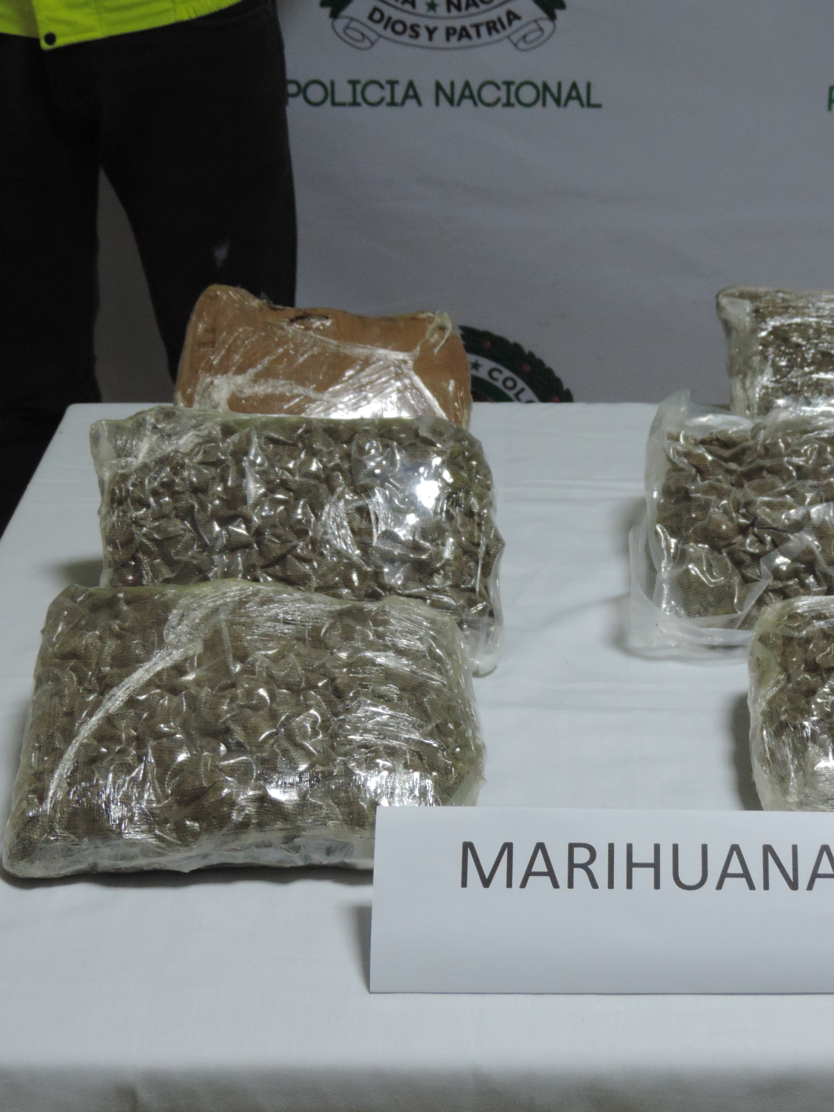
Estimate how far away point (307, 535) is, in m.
1.294
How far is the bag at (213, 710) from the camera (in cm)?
116.6
